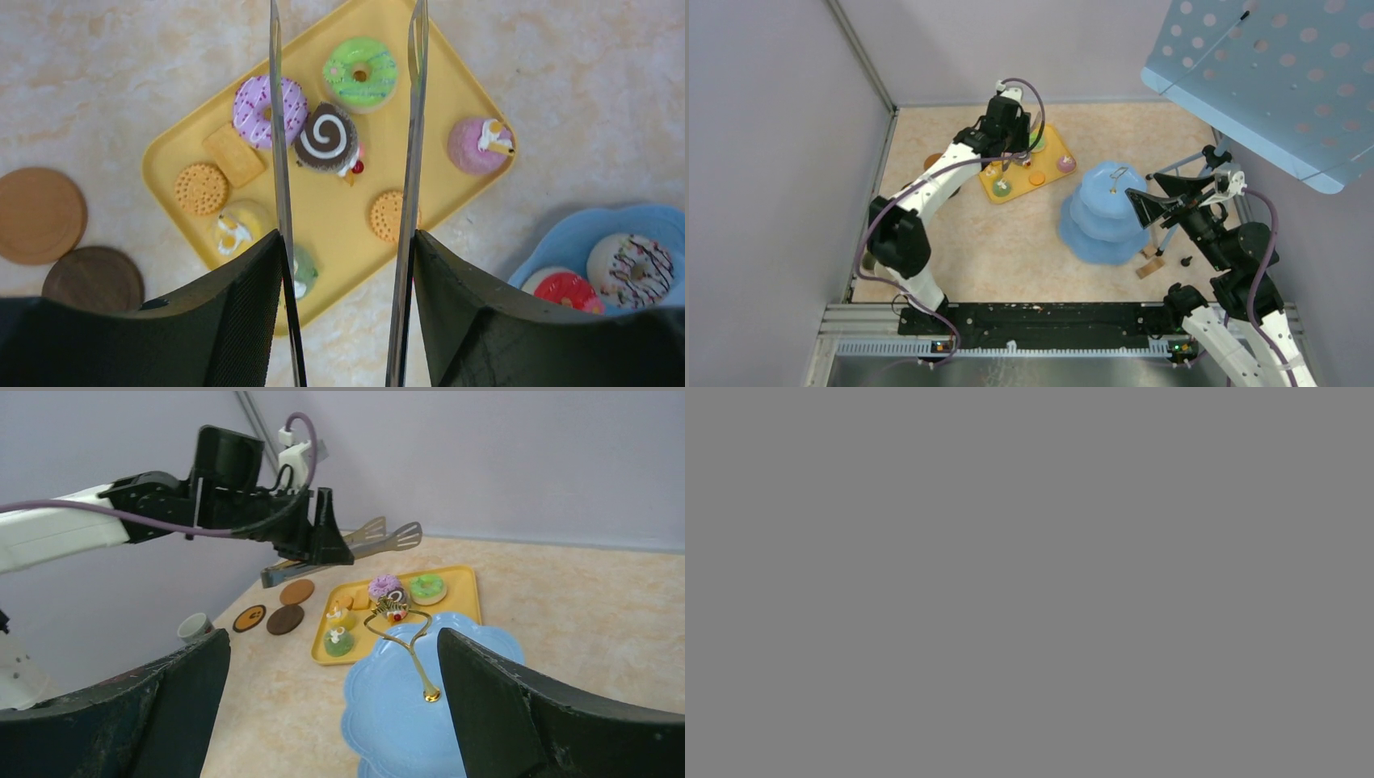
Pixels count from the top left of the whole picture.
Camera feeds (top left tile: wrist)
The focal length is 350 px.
how far r the fingers from the green donut at (360, 72)
1) 319 millimetres
2) 776 millimetres
3) 498 millimetres
4) 205 millimetres
4
Along the gripper's pointing direction, how far is the fingertip plane from the yellow tray at (453, 97)?
1) 210 millimetres
2) 134 millimetres
3) 86 millimetres
1
How far in front of the end effector tip, along its axis, is the pink cupcake at (479, 145)?
1) 78 millimetres
2) 295 millimetres
3) 40 millimetres
4) 152 millimetres
4
is the yellow tray at (453, 97) left of the jaws
1) Yes
2) No
2
distance from fingertips to the red donut at (570, 288)?
1) 263 millimetres
2) 122 millimetres
3) 56 millimetres
4) 26 millimetres
1
How far apart are the fingertips and the pink donut at (257, 107)?
1) 385 millimetres
2) 196 millimetres
2
